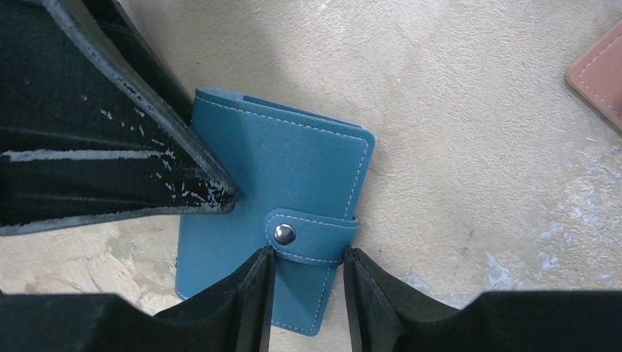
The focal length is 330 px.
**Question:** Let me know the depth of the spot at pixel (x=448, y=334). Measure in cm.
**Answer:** 4.3 centimeters

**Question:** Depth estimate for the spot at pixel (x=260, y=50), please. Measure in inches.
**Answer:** 6.1 inches

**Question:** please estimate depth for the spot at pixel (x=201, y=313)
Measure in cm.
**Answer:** 7.1 centimeters

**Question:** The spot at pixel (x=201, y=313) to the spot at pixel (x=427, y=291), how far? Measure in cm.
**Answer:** 12.0 centimeters

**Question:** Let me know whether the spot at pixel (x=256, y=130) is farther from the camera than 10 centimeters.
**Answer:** yes

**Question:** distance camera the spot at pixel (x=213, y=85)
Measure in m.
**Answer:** 0.163 meters

